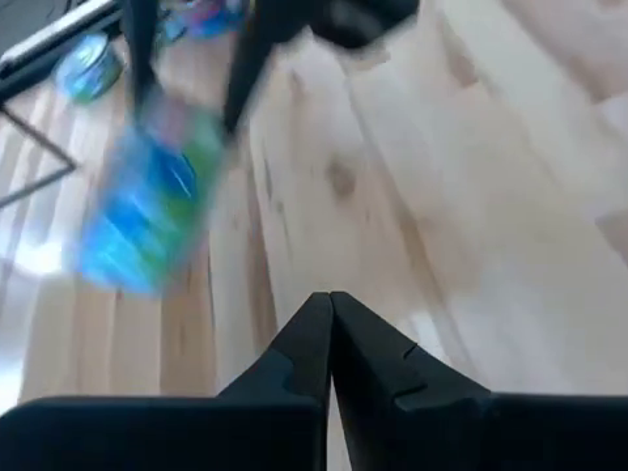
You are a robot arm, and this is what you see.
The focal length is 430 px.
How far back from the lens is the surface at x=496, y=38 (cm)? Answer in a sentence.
The depth is 31.1 centimetres.
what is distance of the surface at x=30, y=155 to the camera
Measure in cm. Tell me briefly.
49.7 centimetres from the camera.
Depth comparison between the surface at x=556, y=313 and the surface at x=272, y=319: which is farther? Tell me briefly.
The surface at x=272, y=319, by depth.
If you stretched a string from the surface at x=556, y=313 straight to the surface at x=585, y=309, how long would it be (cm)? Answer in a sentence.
That's roughly 1.2 centimetres.
